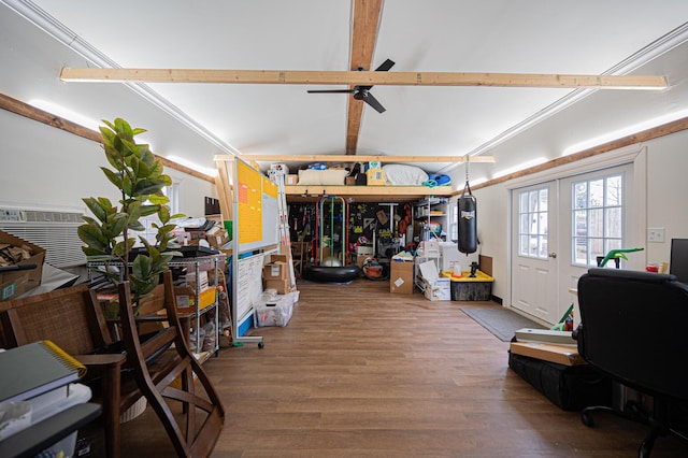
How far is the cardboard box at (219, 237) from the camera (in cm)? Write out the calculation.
Edges: (205, 238), (230, 238)
True span ≈ 29.4 cm
Span in pixels = 230 - 205 = 25 px
Focal length ≈ 250 px
Distance = focal length · true span / span in pixels = 250 · 29.4 / 25 = 294.0 cm
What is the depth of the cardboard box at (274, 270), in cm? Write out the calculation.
Edges: (263, 270), (289, 270)
True span ≈ 37.5 cm
Span in pixels = 289 - 263 = 26 px
Distance = focal length · true span / span in pixels = 250 · 37.5 / 26 = 360.6 cm
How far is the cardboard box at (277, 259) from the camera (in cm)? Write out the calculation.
Edges: (264, 260), (287, 258)
True span ≈ 33.0 cm
Span in pixels = √((287 - 264)² + (260 - 258)²) = 23 px
Distance = focal length · true span / span in pixels = 250 · 33.0 / 23 = 358.7 cm
